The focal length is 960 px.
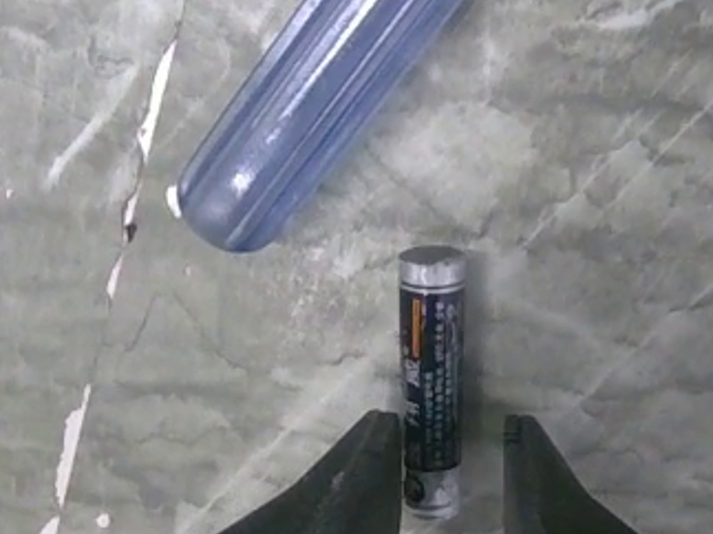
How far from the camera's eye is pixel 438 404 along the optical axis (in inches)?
5.69

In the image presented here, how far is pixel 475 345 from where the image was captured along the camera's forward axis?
14.7 cm

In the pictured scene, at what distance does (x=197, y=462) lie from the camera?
16.4cm

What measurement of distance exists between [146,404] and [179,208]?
0.120ft

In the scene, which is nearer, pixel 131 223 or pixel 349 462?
pixel 349 462

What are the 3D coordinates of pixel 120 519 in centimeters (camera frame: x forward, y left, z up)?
(17.1, 4.0, -4.4)

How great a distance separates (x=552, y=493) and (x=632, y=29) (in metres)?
0.066

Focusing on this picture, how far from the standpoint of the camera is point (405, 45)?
0.127 m

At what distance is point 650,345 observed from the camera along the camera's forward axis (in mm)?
141

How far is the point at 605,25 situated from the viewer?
0.426 ft

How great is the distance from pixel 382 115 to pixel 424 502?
0.061m

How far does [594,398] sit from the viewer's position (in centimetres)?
14.5

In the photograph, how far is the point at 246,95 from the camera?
0.454ft

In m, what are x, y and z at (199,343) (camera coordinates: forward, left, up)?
(0.157, 0.024, -0.012)

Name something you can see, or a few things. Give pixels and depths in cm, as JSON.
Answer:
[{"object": "blue-handled screwdriver", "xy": [356, 38], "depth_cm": 12.7}, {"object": "dark battery", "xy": [431, 378], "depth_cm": 14.3}]

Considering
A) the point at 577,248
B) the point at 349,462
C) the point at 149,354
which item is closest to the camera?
the point at 349,462
